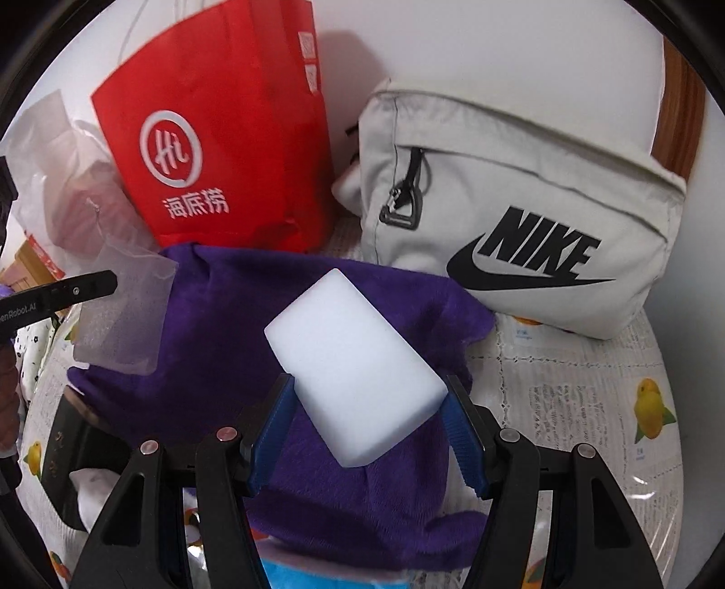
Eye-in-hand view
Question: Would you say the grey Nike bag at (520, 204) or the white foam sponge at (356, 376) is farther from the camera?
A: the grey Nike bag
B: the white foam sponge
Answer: A

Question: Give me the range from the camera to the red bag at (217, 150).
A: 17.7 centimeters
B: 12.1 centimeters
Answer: A

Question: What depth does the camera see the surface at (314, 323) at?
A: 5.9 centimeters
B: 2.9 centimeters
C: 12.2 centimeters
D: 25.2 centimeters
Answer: C

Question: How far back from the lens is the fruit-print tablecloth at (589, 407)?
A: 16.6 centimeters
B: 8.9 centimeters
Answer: A

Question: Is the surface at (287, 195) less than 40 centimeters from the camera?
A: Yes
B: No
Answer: A

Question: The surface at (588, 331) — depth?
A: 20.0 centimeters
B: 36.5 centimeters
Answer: A

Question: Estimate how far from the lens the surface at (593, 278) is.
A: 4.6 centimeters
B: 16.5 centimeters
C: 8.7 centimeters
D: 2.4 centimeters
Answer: B

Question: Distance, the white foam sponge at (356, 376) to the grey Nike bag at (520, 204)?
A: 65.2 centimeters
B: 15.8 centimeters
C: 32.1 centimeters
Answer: B

